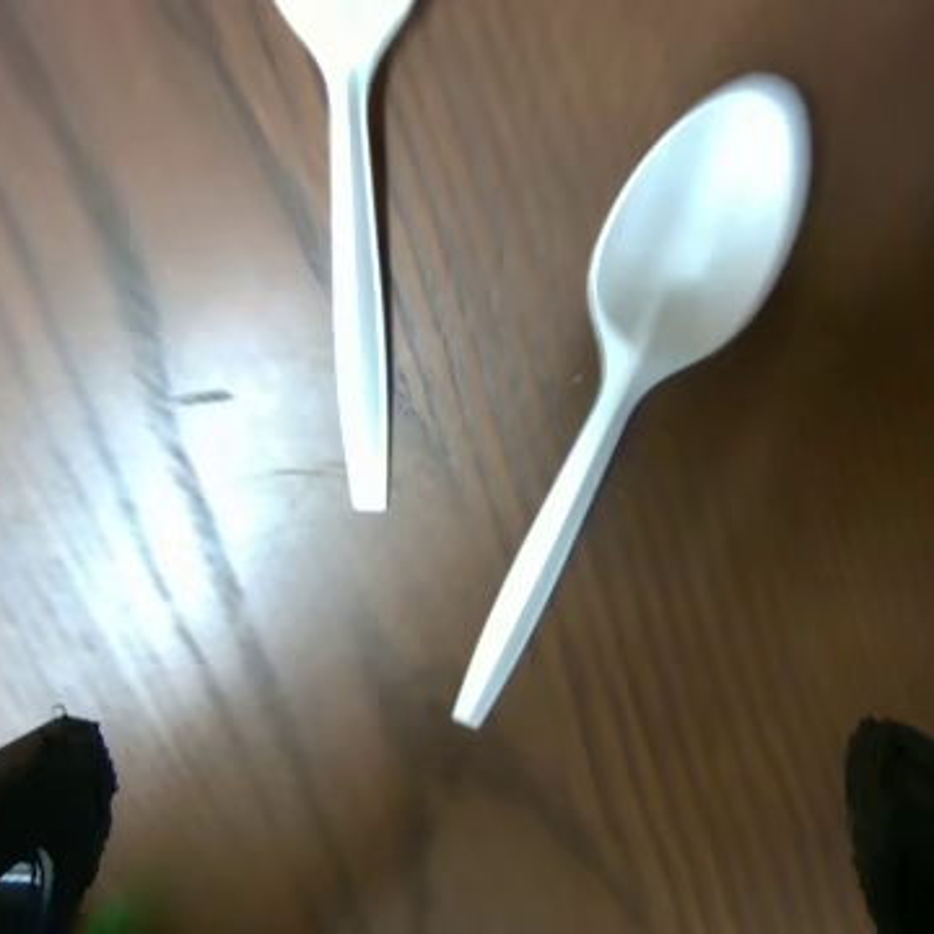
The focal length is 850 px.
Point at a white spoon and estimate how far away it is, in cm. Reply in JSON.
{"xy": [706, 211], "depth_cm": 18.0}
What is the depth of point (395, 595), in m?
0.220
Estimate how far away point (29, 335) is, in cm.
21.1
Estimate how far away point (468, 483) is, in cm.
21.0
